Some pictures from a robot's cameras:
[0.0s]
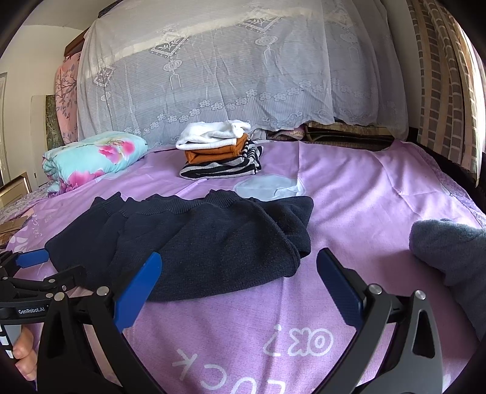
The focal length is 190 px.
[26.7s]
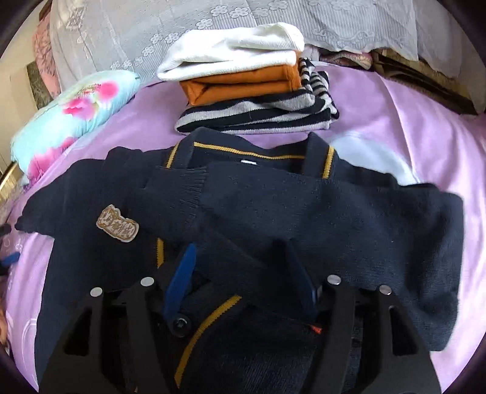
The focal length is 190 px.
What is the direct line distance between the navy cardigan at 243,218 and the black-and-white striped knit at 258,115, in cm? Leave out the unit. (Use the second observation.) 14.5
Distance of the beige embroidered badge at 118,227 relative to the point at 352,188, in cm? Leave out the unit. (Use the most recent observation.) 19.1
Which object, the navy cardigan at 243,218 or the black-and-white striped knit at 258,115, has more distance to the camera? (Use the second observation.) black-and-white striped knit
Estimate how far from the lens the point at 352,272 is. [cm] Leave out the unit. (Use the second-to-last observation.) 7.7
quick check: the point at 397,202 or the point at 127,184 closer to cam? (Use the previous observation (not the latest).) point at 397,202
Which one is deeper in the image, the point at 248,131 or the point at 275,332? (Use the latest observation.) point at 248,131
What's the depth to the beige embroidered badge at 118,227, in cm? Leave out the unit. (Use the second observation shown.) 13.4
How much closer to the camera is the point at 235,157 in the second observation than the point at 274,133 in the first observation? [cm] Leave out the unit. 58.3
